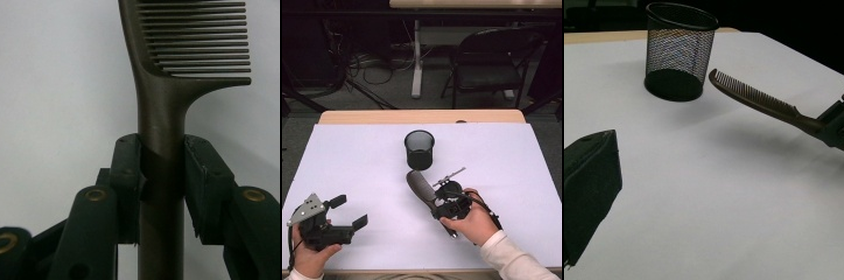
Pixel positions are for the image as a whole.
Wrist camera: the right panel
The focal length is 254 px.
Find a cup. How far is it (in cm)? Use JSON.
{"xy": [677, 53], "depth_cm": 29.3}
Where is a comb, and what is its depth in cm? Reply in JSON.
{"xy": [759, 102], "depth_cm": 26.0}
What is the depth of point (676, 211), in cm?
20.8
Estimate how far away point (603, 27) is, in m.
1.04
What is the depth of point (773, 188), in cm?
25.3
